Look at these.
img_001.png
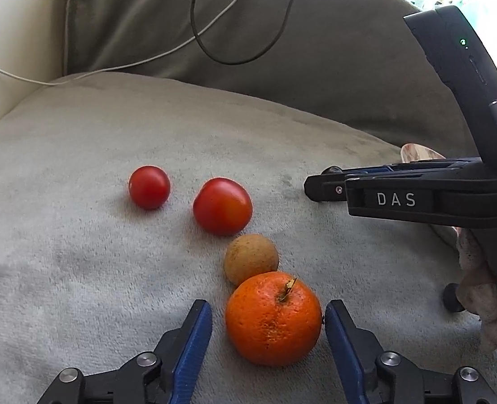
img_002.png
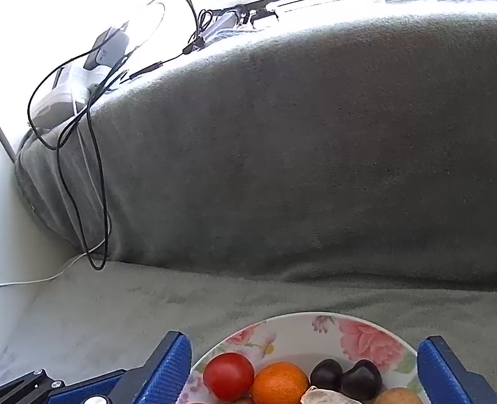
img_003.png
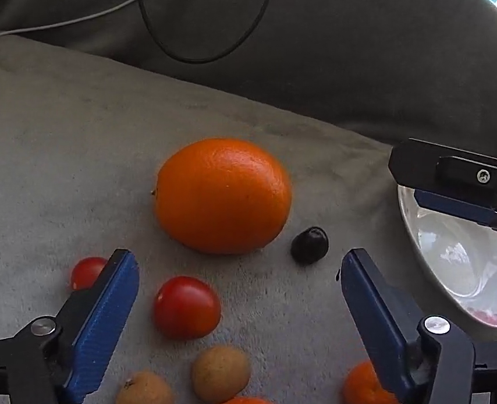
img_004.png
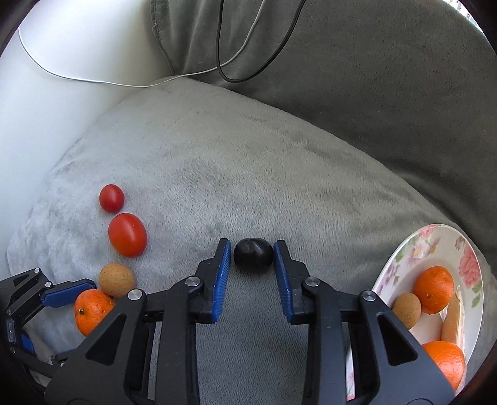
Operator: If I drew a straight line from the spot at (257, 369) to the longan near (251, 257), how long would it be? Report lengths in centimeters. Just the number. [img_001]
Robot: 5.2
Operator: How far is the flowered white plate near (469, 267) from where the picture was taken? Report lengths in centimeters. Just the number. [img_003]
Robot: 28.9
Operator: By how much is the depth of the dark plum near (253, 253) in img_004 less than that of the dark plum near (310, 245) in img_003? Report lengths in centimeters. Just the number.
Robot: 11.3
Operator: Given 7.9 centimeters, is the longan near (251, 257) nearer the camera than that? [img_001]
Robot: Nope.
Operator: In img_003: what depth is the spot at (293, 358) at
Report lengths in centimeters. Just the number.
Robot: 18.4
